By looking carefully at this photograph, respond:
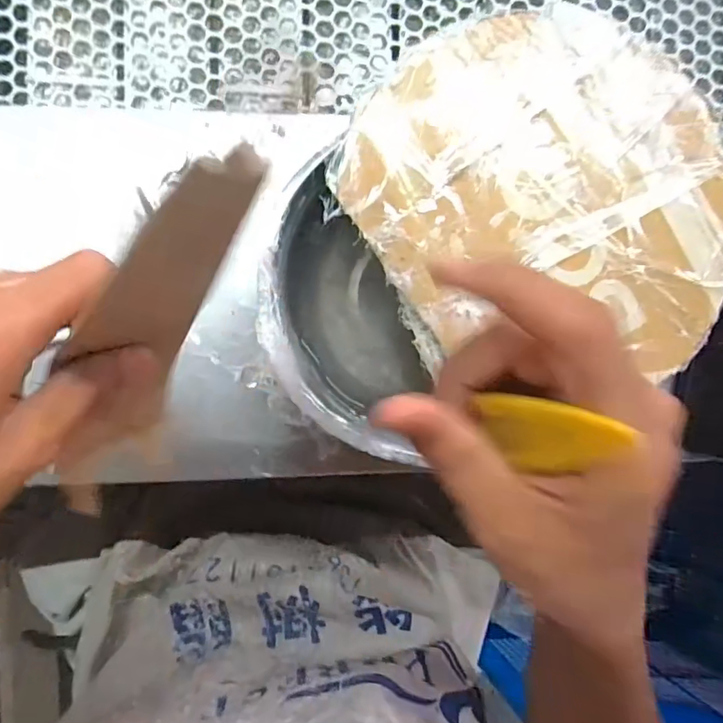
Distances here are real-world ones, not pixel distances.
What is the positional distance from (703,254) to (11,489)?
365 millimetres

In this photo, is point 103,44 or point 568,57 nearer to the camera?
point 568,57

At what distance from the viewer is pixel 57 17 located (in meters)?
0.35

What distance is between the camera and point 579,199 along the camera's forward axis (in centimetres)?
30.9

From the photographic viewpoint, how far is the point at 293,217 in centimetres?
30.1

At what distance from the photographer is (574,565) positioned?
0.578ft

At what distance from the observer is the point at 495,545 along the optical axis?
0.18m

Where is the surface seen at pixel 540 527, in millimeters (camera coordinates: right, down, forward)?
(57, 54, 175)

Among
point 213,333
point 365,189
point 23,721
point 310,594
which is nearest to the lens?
point 365,189

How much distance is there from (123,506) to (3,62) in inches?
14.07

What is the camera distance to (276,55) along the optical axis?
37.8 centimetres

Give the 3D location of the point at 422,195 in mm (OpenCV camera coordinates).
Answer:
(31, -90, 292)

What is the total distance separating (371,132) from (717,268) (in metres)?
0.21

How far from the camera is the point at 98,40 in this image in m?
0.35

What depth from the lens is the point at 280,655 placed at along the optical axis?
1.196 feet

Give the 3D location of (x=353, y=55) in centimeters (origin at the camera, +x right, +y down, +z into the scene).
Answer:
(-0.9, -22.3, 38.8)

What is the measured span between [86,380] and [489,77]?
26.5 centimetres

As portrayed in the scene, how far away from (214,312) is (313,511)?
9.02 inches

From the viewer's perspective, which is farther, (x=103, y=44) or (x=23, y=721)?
(x=23, y=721)

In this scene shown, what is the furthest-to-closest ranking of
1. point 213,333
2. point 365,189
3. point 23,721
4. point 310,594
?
point 23,721, point 310,594, point 213,333, point 365,189

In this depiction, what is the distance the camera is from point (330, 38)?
0.39m

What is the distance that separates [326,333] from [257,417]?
7.2 cm

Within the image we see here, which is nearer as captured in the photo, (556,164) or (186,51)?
(556,164)
